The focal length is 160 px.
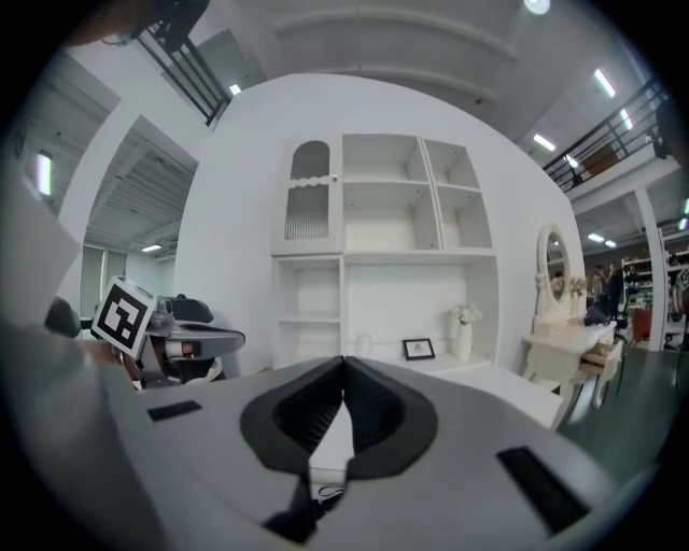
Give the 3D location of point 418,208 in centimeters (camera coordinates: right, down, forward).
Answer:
(37.0, -35.5, 76.5)

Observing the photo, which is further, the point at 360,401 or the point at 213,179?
the point at 213,179

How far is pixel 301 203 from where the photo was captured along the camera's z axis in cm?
63.7

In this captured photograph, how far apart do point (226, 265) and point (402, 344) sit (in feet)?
3.748

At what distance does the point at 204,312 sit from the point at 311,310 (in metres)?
0.565

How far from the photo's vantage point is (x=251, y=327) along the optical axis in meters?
0.848

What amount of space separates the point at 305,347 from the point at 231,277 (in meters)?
0.620

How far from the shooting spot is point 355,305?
83.3cm

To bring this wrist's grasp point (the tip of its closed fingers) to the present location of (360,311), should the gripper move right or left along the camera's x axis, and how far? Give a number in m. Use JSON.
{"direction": "right", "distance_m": 0.076}

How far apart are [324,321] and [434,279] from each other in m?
0.624

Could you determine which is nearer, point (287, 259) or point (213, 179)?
point (287, 259)

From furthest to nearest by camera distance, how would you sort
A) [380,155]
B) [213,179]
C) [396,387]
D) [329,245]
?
1. [213,179]
2. [380,155]
3. [329,245]
4. [396,387]

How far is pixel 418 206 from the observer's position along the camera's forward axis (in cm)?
75.8

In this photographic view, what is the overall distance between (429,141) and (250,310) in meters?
1.367

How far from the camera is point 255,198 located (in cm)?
92.3

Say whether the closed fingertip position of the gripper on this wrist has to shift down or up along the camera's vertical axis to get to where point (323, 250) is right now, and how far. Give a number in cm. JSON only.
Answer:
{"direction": "up", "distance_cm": 15.3}

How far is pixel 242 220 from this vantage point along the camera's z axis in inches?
36.02

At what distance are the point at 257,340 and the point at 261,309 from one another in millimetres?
188

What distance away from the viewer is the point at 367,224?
862 millimetres

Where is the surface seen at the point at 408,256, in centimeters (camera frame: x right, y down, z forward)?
(26.2, -8.5, 66.0)

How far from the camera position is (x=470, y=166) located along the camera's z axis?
63.5 cm

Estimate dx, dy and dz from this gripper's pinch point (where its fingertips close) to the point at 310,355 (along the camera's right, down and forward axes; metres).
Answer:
(-0.186, 0.369, 0.697)

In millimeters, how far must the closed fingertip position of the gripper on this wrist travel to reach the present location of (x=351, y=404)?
37

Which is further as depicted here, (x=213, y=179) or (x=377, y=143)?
(x=213, y=179)

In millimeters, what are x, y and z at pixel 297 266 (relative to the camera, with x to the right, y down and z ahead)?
(-235, -49, 757)

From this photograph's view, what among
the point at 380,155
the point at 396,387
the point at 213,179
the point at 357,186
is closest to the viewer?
the point at 396,387

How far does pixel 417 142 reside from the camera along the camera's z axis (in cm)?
66.6
